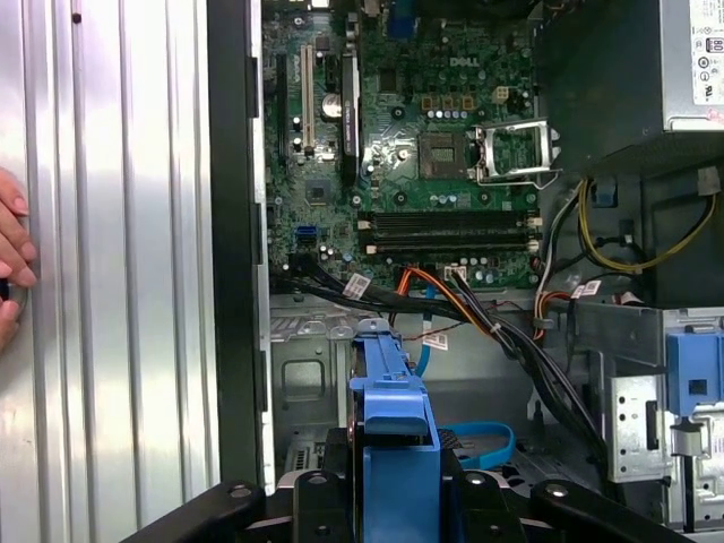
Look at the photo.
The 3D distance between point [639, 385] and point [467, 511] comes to 213 mm.
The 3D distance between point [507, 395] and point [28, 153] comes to 483 mm.
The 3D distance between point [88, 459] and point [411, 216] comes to 355 mm.
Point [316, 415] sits 401 mm from the camera.
